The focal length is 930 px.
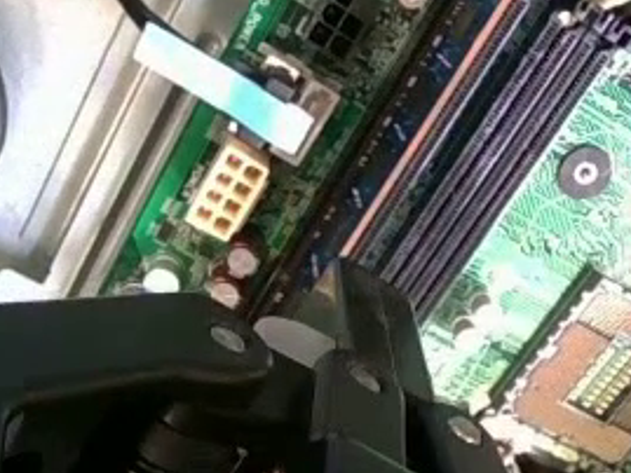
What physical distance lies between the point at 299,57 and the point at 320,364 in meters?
0.088

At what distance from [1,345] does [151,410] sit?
20mm

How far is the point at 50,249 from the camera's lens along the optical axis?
22.1 cm

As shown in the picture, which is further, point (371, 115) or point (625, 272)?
point (625, 272)

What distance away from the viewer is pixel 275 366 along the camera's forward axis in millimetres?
119

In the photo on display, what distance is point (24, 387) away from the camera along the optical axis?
0.277 ft

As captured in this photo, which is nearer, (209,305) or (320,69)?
(209,305)

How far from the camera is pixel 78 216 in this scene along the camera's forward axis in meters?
0.214

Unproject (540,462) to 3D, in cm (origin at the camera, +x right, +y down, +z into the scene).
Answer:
(5.8, 5.8, 23.2)

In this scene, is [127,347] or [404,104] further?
[404,104]

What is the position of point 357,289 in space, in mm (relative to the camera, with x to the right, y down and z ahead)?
(7, 9, 149)

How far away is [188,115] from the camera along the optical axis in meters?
0.205

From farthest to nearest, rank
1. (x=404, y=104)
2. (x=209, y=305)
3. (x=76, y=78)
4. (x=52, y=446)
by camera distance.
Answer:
(x=76, y=78), (x=404, y=104), (x=209, y=305), (x=52, y=446)

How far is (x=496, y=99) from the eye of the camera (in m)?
0.193

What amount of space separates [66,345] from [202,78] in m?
0.094

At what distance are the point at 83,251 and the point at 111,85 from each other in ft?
0.127

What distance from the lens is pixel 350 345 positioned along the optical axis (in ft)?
0.432

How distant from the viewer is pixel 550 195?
208 mm

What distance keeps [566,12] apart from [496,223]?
4.7 centimetres

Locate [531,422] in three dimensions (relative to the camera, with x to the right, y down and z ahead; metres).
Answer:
(0.054, 0.047, 0.227)

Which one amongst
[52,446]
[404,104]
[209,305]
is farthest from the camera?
[404,104]

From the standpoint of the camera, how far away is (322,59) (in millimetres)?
192
